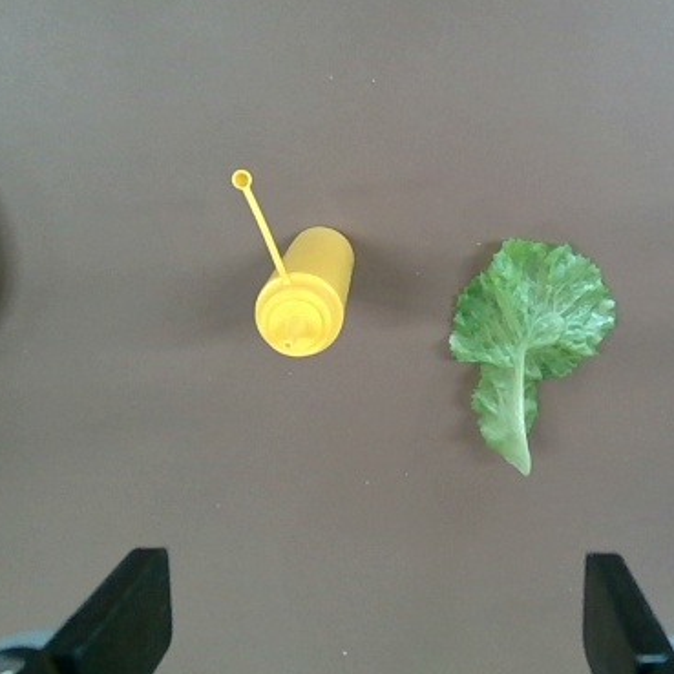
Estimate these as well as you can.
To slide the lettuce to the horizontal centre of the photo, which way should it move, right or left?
Left
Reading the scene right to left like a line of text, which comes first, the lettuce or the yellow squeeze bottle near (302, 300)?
The lettuce
